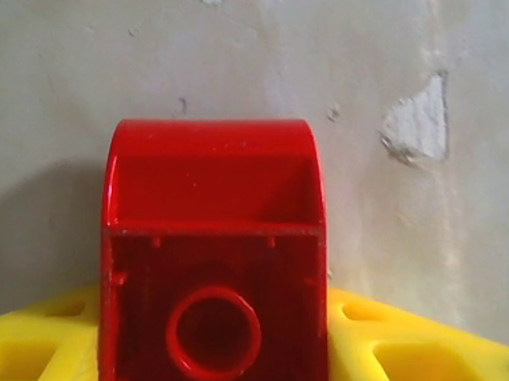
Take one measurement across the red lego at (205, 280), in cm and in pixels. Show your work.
Actual span: about 3.1 cm
Edges: (103, 280), (325, 280)
Span in the image = 325 - 103 = 222 px
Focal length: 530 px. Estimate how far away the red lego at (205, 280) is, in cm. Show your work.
Depth = focal length * actual span / span in the image = 530 * 3.1 / 222 = 7.4 cm
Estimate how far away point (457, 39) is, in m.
0.10
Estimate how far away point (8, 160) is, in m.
0.10
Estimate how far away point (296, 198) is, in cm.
7.8
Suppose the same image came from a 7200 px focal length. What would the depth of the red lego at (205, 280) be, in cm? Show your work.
Depth = focal length * actual span / span in the image = 7200 * 3.1 / 222 = 100.5 cm
